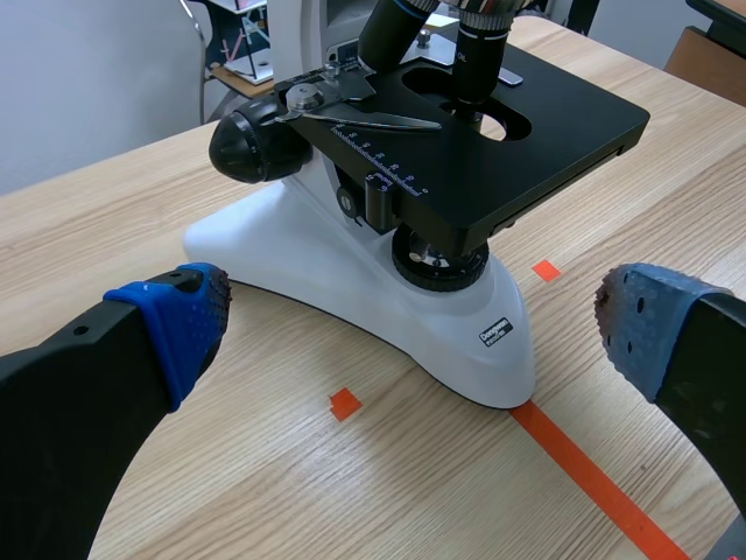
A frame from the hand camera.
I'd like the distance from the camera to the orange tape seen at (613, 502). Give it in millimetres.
Roughly 285 mm from the viewpoint.

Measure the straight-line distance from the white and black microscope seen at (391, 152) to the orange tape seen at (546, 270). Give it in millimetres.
Estimated: 251 mm.

